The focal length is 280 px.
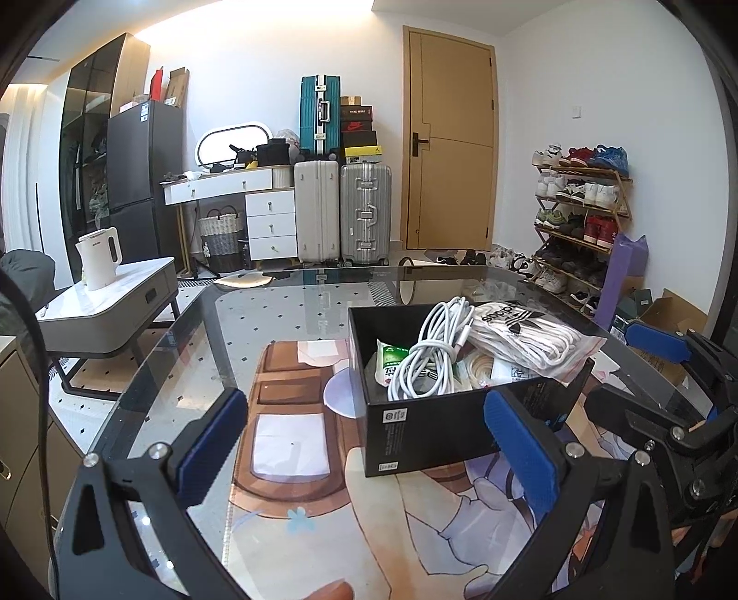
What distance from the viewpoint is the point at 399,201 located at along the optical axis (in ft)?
7.584

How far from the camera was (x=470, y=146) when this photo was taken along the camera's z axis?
2157 millimetres

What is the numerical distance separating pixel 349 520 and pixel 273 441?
3.46 inches

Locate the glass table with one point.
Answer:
(194, 331)

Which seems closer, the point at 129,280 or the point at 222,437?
the point at 222,437

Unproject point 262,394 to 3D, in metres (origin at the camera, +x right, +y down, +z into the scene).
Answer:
(-0.098, 0.081, 0.243)

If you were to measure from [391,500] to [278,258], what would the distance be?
193.9 cm

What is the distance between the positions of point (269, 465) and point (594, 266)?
1804 millimetres

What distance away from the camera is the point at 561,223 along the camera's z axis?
4.674 ft

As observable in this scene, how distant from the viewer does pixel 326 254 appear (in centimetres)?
194.4

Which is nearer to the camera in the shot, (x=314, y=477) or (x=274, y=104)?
(x=314, y=477)

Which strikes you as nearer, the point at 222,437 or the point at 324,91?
the point at 222,437

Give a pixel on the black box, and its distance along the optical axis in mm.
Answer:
[442,429], 157 mm

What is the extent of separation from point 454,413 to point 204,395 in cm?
23.3

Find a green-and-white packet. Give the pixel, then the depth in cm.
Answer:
[387,364], 20.7 cm

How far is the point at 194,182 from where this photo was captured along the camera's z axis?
1551 millimetres

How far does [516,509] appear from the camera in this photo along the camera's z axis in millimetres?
135

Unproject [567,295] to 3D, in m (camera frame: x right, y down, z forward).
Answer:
(1.313, -0.077, 1.534)

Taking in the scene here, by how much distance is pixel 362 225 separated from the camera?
186.0cm

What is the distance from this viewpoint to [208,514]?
0.418 ft

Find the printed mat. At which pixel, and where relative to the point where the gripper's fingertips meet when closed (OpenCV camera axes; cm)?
(295, 521), offset (-4.5, 9.8, 0.4)
